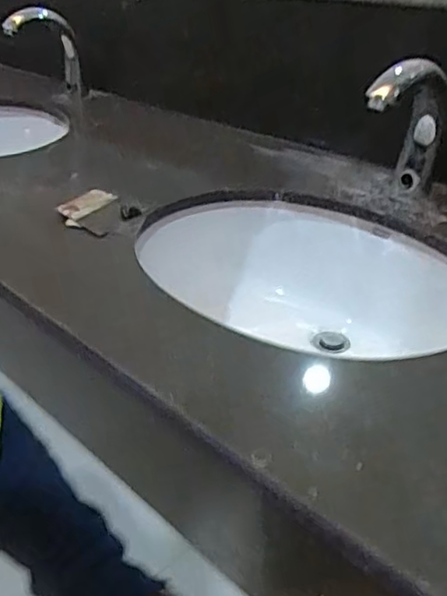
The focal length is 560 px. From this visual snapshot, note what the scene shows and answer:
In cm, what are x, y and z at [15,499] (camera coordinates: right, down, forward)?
(-15.9, 15.3, 38.8)

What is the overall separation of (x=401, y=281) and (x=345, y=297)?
0.266 feet

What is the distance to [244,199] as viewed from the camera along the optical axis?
89.6 centimetres

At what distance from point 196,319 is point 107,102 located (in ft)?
3.00

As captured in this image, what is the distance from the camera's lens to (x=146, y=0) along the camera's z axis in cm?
119.1

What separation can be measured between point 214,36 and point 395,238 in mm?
549

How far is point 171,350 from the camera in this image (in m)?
0.59

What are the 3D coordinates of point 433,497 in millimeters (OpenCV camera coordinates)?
(147, 143, 403)

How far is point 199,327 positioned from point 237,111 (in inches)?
27.62

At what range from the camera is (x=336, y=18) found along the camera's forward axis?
3.116 feet

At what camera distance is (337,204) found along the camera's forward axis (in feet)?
2.82

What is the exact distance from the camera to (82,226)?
2.512ft

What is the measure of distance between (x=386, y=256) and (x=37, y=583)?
25.84 inches

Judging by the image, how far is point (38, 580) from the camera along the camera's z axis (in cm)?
37.4

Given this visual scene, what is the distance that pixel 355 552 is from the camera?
0.38 metres

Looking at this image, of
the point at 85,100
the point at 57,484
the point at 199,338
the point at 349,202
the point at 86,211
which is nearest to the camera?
the point at 57,484

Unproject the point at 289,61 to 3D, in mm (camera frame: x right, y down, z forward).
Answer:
(99, -385, 1053)

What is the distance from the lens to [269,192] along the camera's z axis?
88.3 cm

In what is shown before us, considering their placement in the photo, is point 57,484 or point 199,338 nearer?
point 57,484

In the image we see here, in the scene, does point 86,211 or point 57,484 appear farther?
point 86,211

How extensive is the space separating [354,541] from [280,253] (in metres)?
0.58

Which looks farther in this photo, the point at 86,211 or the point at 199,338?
the point at 86,211

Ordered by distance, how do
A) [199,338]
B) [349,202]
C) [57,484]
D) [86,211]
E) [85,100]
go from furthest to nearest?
[85,100]
[349,202]
[86,211]
[199,338]
[57,484]
